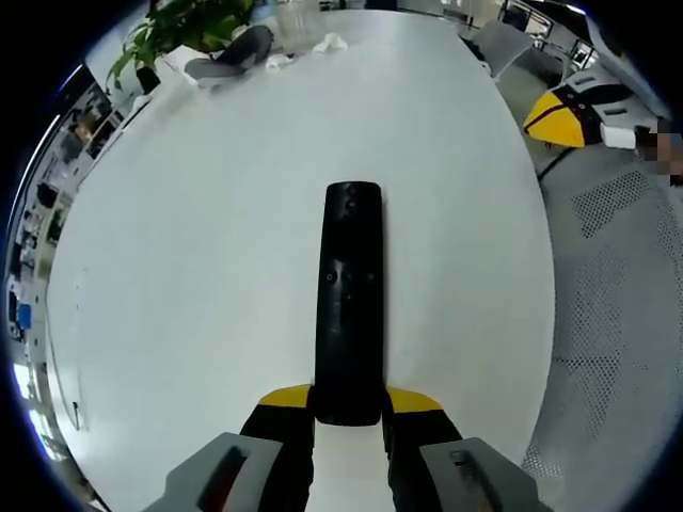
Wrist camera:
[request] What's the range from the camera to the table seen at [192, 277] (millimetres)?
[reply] Roughly 145 millimetres from the viewpoint.
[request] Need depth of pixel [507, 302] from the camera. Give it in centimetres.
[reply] Looks like 13.2 centimetres.
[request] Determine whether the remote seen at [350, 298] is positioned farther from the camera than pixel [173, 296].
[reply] no
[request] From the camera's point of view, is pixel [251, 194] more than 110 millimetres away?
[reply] yes
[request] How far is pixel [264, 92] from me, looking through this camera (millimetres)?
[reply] It's roughly 210 millimetres from the lens.
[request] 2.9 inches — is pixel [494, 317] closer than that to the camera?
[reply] no
